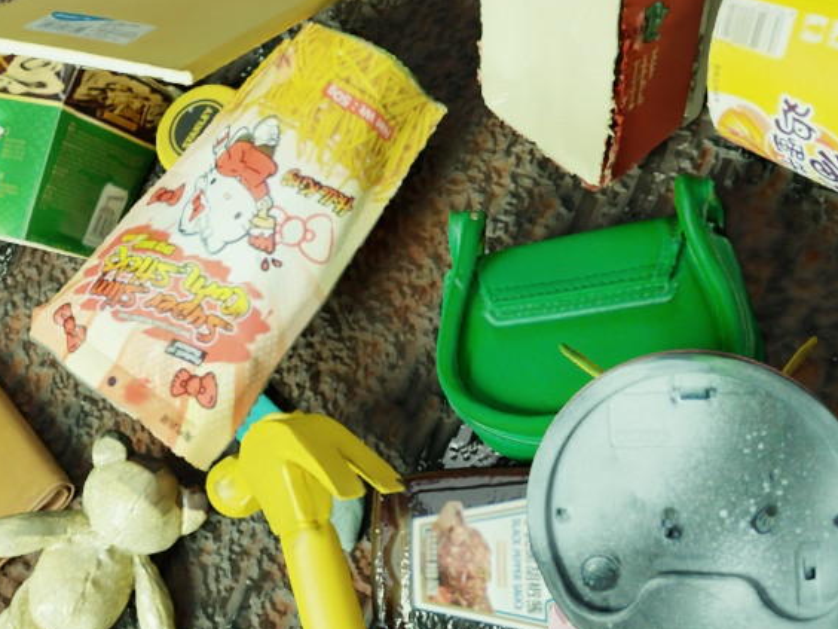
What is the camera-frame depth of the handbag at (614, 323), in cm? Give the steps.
Edge pixels: (436, 356), (740, 267)
Actual size across the view ≈ 13.6 cm
Size in pixels = sqrt((740 - 436)^2 + (356 - 267)^2) = 317 px
Focal length ≈ 1360 px
Depth = focal length * actual size / size in pixels = 1360 * 13.6 / 317 = 58.3 cm
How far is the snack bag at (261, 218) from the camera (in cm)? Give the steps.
Edge pixels: (386, 51), (115, 407)
Actual size across the view ≈ 21.5 cm
Size in pixels = sqrt((386 - 115)^2 + (407 - 51)^2) = 447 px
Depth = focal length * actual size / size in pixels = 1360 * 21.5 / 447 = 65.4 cm
